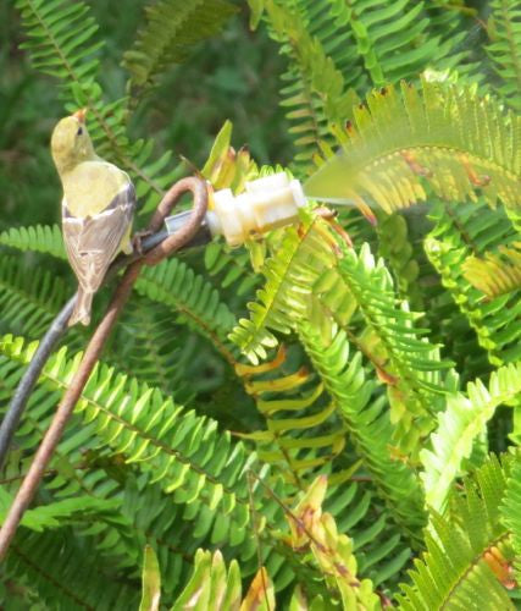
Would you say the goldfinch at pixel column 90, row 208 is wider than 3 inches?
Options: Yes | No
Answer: No
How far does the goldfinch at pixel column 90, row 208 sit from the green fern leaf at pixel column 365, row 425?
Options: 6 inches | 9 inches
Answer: 9 inches
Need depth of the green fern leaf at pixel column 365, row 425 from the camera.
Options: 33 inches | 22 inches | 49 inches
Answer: 49 inches
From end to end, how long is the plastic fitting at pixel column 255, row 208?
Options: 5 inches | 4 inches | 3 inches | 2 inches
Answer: 2 inches
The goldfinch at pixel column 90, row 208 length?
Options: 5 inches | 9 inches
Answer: 5 inches
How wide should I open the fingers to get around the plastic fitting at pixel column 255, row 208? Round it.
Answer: 1 inch
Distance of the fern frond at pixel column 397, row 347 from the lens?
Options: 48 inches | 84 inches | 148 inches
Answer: 48 inches
